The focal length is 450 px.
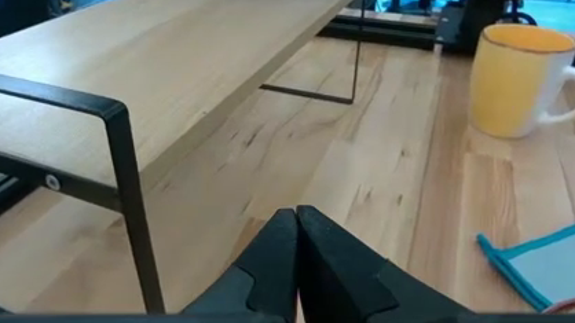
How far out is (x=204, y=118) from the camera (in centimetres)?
21.3

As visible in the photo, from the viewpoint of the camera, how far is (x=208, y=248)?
0.35 metres

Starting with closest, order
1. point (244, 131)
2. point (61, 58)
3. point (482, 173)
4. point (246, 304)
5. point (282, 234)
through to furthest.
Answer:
point (246, 304) < point (282, 234) < point (61, 58) < point (482, 173) < point (244, 131)

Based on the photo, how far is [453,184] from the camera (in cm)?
42.7

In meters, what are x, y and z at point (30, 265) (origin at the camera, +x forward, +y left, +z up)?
(0.322, 0.193, -0.079)

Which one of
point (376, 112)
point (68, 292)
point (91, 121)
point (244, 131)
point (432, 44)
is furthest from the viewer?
point (432, 44)

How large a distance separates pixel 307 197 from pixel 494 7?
469mm

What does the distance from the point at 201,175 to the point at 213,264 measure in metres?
0.12

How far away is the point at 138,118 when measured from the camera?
0.21 metres

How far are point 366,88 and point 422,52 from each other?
0.18 metres

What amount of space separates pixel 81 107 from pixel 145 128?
5.3 centimetres

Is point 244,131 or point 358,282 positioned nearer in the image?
point 358,282

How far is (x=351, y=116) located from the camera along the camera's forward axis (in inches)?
21.08

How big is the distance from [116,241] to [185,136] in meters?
0.19

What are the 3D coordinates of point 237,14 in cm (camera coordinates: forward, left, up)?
(35.4, 4.1, 11.9)

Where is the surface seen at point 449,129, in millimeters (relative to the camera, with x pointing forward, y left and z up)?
(513, -180, 36)

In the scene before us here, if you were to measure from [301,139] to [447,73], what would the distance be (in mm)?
291

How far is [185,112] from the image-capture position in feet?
0.71

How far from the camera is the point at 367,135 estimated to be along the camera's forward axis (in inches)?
19.63

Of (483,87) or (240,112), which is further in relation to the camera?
(240,112)

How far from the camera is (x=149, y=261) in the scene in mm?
188

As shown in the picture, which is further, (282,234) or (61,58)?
(61,58)

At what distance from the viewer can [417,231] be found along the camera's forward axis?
372 millimetres
